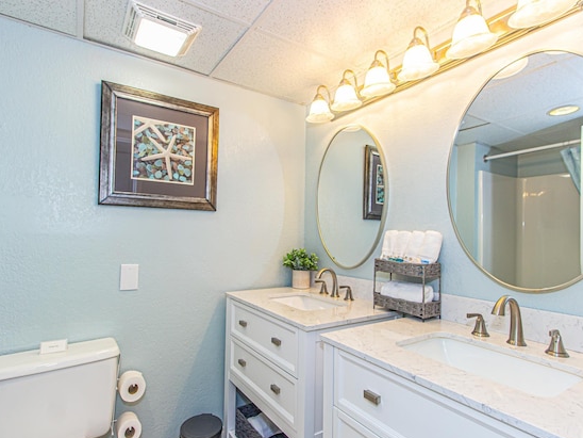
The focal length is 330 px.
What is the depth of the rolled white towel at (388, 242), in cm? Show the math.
Edge pixels: (392, 229), (384, 259)
Physical span: about 14.5 cm
Span in pixels = sqrt((392 - 384)^2 + (259 - 229)^2) = 31 px
Distance from the camera = focal length * physical span / span in pixels = 330 * 14.5 / 31 = 154.4 cm
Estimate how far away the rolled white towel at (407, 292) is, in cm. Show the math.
Edge pixels: (380, 289), (434, 295)
Physical span: about 23.4 cm
Span in pixels = sqrt((434 - 380)^2 + (295 - 289)^2) = 54 px
Distance from the camera = focal length * physical span / span in pixels = 330 * 23.4 / 54 = 143.0 cm
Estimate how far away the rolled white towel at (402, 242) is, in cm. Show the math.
Edge pixels: (405, 230), (396, 257)
Physical span: about 13.2 cm
Span in pixels = sqrt((405 - 396)^2 + (257 - 230)^2) = 28 px
Distance from the camera = focal length * physical span / span in pixels = 330 * 13.2 / 28 = 155.6 cm
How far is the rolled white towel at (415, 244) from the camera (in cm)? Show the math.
Edge pixels: (418, 230), (409, 261)
Physical span: about 14.7 cm
Span in pixels = sqrt((418 - 409)^2 + (261 - 230)^2) = 32 px
Distance from the camera = focal length * physical span / span in pixels = 330 * 14.7 / 32 = 151.6 cm
